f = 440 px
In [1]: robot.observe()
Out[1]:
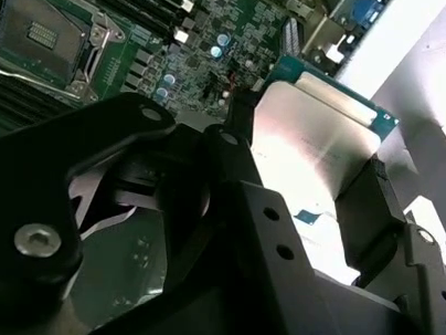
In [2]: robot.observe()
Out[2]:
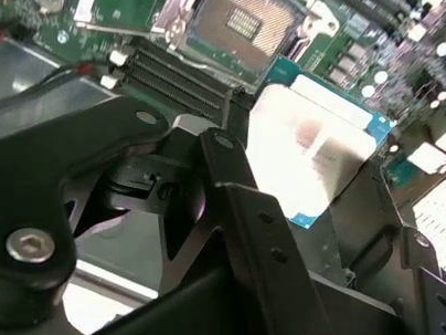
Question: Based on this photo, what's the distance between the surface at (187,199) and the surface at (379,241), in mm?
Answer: About 57 mm

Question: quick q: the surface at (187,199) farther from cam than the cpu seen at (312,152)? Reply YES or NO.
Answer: NO

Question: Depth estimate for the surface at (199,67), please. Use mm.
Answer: About 298 mm

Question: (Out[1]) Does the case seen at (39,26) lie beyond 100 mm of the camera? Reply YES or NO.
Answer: YES

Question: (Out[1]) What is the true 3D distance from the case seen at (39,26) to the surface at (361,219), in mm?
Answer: About 275 mm

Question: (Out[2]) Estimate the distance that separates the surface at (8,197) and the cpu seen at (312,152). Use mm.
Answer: About 97 mm

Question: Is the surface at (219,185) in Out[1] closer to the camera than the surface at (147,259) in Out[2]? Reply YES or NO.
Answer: YES

